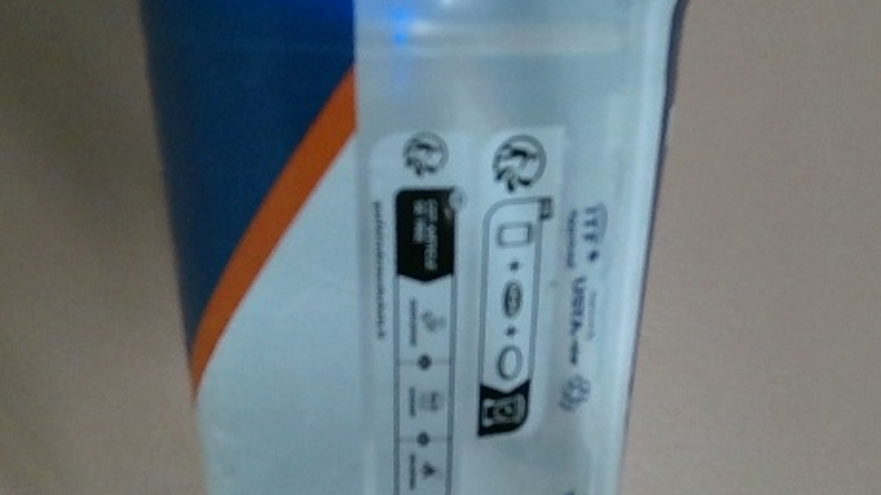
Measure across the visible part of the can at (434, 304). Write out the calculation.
Physical span ≈ 6.6 cm
Endpoints: (182, 304), (641, 304)
Span in pixels = 641 − 182 = 459 px
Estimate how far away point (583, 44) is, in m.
0.091
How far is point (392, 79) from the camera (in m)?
0.083
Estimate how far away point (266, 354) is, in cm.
9.3
